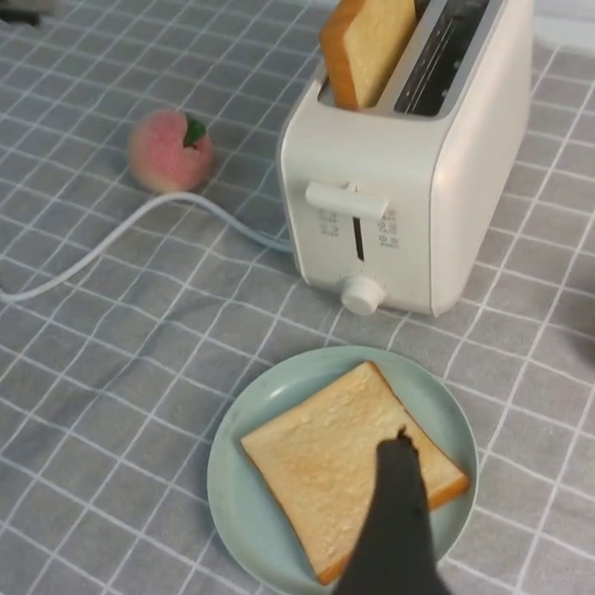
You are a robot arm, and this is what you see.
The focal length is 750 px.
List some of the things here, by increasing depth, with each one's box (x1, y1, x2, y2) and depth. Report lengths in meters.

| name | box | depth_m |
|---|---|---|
| white toaster | [278, 0, 533, 316] | 0.481 |
| toasted bread slice | [320, 0, 416, 110] | 0.483 |
| toasted bread slice | [240, 362, 469, 585] | 0.512 |
| light green plate | [207, 346, 478, 595] | 0.513 |
| pink peach | [128, 109, 213, 193] | 0.674 |

